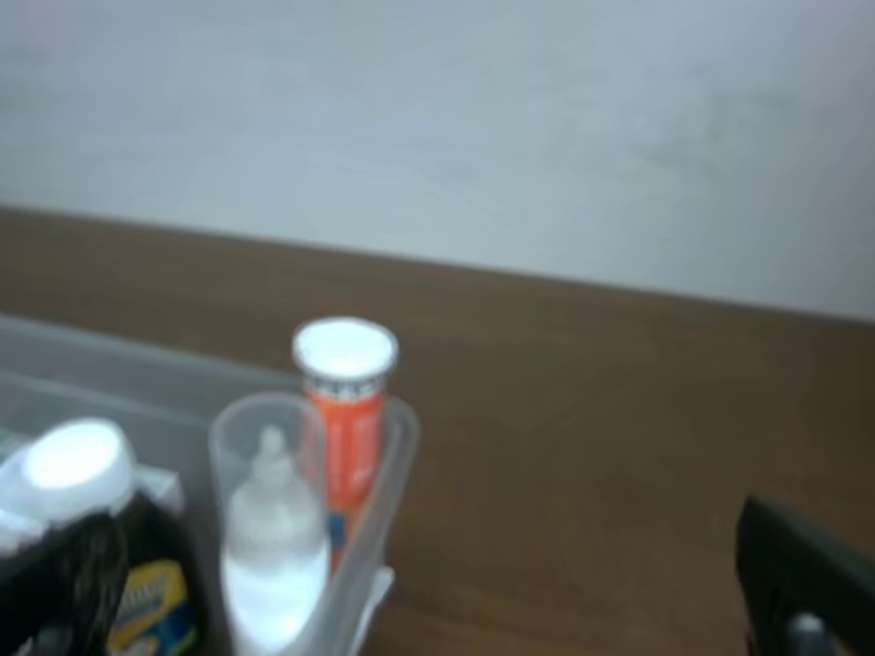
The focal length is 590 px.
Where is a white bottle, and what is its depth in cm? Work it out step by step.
Position in the image: (276, 549)
Opposite edges: (225, 541), (329, 541)
Size in the image = 329 - 225 = 104 px
Real size ≈ 3.1 cm
Depth = focal length × real size / size in the image = 590 × 3.1 / 104 = 17.6 cm
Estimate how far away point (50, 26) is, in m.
0.594
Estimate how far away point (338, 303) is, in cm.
53.7
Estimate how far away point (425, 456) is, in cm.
36.8
